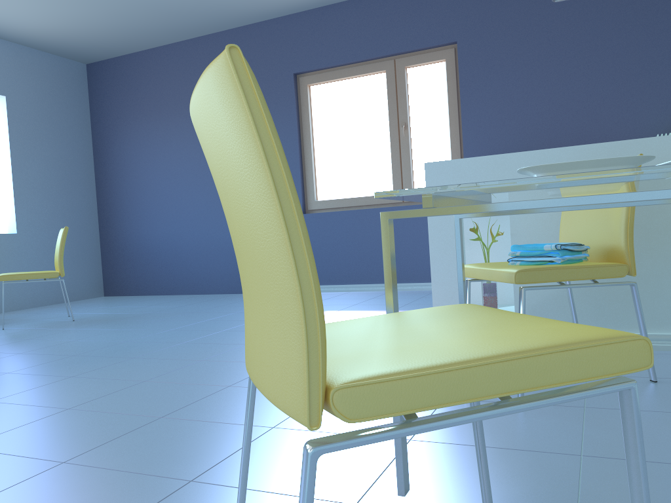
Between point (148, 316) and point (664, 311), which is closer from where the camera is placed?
point (664, 311)

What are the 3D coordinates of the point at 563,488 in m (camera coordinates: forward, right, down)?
(1.12, 0.44, 0.46)

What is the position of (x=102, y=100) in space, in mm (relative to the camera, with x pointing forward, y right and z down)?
(6154, -2467, -1599)

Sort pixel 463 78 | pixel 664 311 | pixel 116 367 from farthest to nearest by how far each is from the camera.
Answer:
pixel 463 78
pixel 116 367
pixel 664 311

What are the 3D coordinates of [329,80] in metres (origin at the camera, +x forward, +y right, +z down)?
(5.12, -0.05, -1.51)

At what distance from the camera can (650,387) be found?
5.68ft

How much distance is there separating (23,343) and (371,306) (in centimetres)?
217

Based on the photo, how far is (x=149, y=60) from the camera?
587 centimetres

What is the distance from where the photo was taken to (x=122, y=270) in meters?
6.17

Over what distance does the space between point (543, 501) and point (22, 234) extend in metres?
5.52

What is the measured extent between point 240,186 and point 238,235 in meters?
0.10

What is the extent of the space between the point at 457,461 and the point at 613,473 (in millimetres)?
311

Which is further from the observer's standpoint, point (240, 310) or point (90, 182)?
point (90, 182)

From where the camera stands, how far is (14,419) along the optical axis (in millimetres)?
1826

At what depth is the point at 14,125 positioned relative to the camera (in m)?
5.41

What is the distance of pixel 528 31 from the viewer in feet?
14.4

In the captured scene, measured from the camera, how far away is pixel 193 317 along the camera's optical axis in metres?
4.02

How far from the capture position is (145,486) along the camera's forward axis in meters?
1.25

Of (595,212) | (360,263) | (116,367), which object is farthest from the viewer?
(360,263)

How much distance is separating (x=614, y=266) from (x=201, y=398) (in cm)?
137

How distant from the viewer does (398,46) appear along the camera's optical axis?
15.8 feet

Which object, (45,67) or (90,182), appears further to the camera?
(90,182)

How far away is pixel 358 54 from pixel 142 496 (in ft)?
14.4
